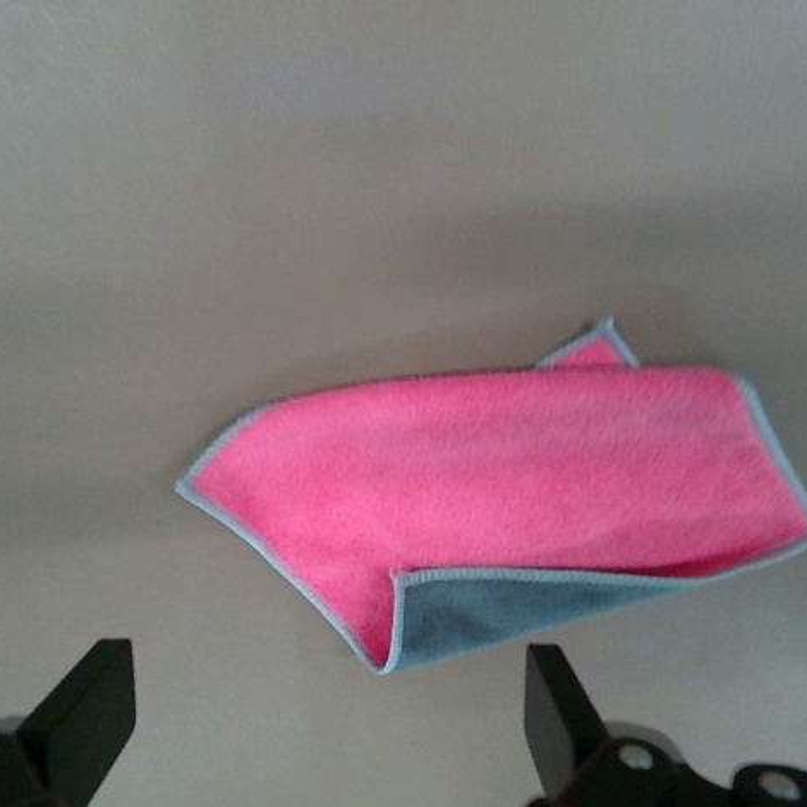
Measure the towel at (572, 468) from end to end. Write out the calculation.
Physical size: about 24.9 cm
Edge pixels: (265, 557), (765, 414)
Size in pixels = sqrt((765 - 265)^2 + (557 - 414)^2) = 520 px
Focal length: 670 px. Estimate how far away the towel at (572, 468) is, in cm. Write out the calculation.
Depth = focal length * physical size / size in pixels = 670 * 24.9 / 520 = 32.1 cm
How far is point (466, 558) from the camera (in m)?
0.352
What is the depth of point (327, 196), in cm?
27.7
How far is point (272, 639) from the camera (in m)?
0.369
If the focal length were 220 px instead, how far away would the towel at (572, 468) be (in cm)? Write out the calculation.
Depth = focal length * physical size / size in pixels = 220 * 24.9 / 520 = 10.5 cm
